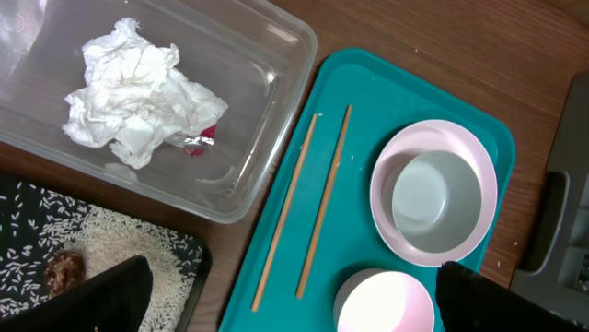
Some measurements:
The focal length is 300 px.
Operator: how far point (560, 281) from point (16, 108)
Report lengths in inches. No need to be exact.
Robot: 27 inches or so.
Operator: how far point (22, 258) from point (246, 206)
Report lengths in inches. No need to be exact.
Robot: 9 inches or so.
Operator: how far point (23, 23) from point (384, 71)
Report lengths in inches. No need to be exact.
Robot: 16 inches or so.
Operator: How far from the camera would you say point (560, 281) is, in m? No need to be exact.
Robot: That's 0.41 metres.
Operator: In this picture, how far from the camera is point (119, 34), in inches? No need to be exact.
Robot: It's roughly 11 inches from the lens.
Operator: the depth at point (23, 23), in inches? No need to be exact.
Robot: It's roughly 12 inches from the lens.
